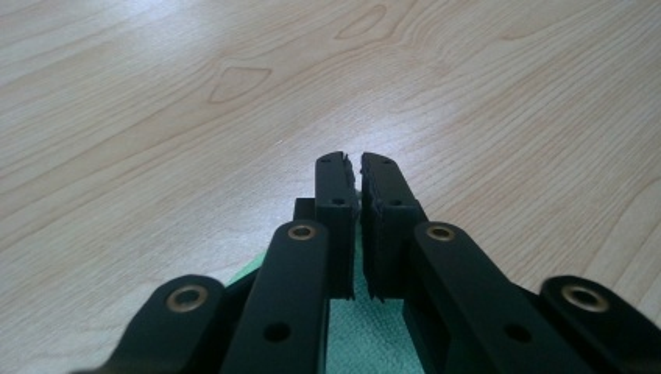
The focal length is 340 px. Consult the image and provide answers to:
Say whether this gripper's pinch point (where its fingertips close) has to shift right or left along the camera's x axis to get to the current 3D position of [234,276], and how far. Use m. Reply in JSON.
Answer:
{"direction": "left", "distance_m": 0.043}

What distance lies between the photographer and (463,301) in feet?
0.189

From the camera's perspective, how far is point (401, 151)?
0.144 m

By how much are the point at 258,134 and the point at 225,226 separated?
0.040m

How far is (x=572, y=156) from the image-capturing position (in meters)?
0.155

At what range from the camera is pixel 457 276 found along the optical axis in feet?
0.208

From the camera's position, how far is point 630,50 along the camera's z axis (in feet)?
0.612

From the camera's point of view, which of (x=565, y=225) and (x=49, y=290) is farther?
(x=565, y=225)

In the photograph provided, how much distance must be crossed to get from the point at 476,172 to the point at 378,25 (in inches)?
3.45

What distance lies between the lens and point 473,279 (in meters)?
0.063

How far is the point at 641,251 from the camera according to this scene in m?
0.141

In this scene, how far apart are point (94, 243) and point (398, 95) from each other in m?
0.134

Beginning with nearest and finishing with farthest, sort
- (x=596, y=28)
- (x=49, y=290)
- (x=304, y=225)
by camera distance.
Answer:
(x=304, y=225)
(x=49, y=290)
(x=596, y=28)

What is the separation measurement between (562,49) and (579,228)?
0.102 meters

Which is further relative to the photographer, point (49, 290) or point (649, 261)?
point (649, 261)

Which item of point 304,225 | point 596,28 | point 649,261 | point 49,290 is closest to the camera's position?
point 304,225

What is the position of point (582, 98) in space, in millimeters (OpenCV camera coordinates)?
(128, -44, 169)

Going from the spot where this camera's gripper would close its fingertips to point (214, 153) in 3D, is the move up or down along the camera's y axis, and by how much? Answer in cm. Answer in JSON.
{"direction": "up", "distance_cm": 2.0}

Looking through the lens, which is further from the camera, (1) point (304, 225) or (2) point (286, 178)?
(2) point (286, 178)

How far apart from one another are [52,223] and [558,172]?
203 millimetres

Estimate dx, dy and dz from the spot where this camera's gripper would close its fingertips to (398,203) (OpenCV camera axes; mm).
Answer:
(7, -2, -28)

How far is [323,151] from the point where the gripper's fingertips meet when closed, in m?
0.036

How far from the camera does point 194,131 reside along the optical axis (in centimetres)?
13.6

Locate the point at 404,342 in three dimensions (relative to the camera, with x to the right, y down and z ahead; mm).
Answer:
(26, 53, 115)

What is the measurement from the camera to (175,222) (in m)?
0.121

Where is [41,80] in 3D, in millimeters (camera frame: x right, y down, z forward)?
(-116, -43, 135)

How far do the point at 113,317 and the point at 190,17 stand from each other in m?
0.130
